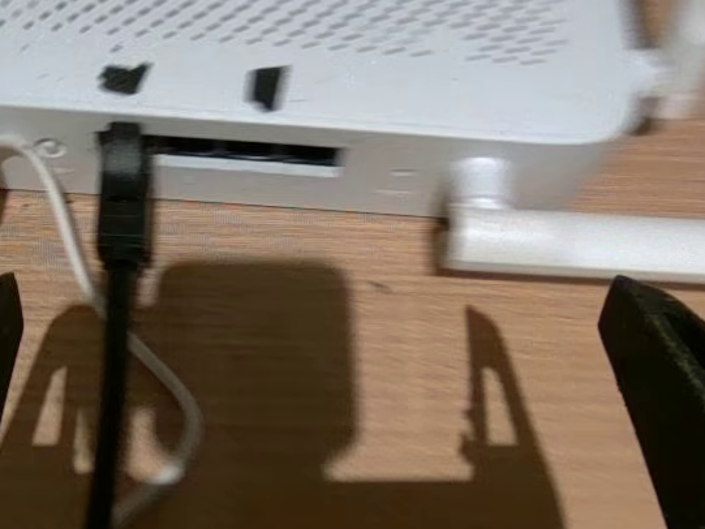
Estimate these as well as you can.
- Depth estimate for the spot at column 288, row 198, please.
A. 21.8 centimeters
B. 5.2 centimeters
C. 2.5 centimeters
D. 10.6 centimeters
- A
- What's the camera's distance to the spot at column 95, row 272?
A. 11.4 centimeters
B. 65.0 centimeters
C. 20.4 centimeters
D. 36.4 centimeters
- C
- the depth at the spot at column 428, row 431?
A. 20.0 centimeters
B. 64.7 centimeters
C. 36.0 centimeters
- A
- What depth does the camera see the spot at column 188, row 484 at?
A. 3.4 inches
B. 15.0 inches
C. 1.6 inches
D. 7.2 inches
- D
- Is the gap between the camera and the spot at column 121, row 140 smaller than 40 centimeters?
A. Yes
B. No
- A
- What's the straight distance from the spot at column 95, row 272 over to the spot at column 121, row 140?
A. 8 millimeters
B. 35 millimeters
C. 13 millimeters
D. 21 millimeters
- B
